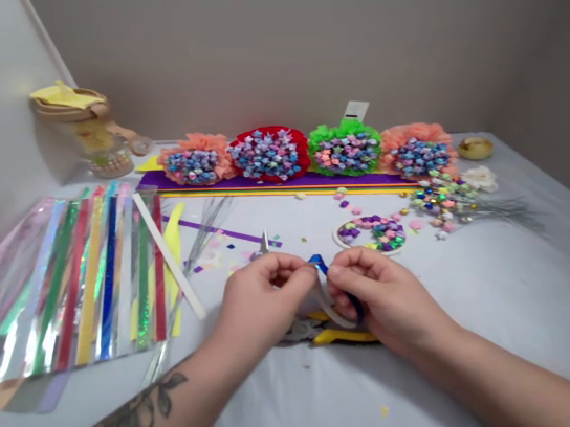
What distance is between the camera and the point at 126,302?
0.38 metres

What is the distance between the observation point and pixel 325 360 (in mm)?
337

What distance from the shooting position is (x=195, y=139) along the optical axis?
48.2 cm

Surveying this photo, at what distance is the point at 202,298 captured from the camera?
38.7 centimetres

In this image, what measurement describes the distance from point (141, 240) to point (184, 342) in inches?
6.41

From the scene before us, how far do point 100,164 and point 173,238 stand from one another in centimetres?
22.2

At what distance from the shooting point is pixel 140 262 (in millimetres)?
412

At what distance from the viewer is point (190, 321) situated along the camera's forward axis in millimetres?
372

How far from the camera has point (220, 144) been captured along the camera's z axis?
48.9 centimetres

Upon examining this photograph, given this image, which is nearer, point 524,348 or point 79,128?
point 524,348

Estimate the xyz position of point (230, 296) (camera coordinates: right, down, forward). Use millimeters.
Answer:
(-45, 90, 300)

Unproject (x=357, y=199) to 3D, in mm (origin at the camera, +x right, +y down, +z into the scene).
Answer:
(109, -29, 494)

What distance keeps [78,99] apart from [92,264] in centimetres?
29.0

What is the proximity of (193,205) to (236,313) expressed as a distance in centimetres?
26.2

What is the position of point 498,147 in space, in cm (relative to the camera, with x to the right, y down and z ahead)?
(41.6, -16.9, 61.4)

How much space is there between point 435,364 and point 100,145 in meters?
0.55

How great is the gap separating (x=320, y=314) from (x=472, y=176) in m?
0.36

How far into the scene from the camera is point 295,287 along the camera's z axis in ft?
0.99

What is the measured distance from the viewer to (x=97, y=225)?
425 millimetres

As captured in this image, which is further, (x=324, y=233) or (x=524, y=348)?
(x=324, y=233)
